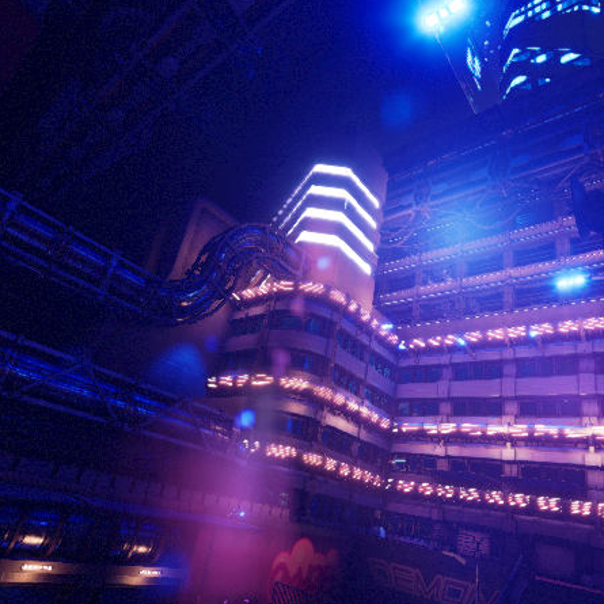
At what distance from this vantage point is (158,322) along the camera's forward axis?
80.0ft

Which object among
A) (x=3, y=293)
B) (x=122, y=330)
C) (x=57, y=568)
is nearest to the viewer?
(x=57, y=568)

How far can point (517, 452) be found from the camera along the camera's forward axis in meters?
30.5

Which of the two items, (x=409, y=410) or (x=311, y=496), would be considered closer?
(x=311, y=496)

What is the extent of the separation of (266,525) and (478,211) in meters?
38.7

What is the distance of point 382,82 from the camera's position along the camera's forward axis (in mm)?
71925

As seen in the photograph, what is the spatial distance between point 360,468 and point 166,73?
2797 centimetres

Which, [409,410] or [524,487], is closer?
[524,487]

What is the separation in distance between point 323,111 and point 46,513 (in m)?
65.0

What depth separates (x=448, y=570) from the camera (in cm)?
2573

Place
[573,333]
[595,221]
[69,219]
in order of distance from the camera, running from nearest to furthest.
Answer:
[595,221] < [573,333] < [69,219]

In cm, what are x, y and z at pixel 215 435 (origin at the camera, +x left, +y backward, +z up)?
(440, -2137, -675)

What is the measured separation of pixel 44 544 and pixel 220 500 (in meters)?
8.63

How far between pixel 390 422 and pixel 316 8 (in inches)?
2295

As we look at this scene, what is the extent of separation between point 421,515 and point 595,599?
12.7m

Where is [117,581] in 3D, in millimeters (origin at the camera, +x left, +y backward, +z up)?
(8041, -17897, -12184)

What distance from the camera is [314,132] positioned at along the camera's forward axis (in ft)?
225

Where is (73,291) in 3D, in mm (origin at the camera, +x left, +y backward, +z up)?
(11463, -21550, 487)

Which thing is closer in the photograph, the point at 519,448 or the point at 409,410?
the point at 519,448

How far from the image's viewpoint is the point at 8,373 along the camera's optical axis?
15.1 metres

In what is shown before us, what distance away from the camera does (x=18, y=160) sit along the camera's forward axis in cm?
4319

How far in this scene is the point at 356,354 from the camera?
3526 centimetres

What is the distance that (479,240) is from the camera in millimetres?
48764
